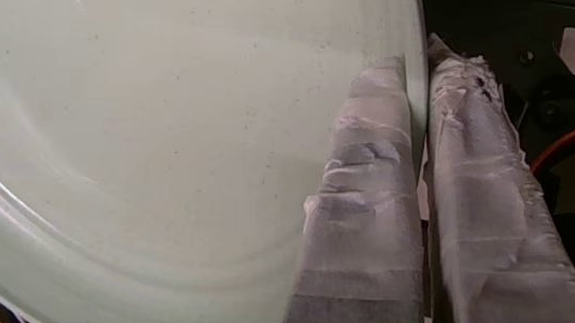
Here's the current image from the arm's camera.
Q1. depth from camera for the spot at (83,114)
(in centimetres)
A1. 21.8cm

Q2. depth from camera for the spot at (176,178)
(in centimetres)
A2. 21.1cm

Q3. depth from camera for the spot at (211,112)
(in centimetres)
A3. 19.0cm

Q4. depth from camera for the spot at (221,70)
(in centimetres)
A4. 18.0cm

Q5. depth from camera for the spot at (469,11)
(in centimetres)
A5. 25.2cm

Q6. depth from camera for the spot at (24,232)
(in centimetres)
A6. 23.6cm

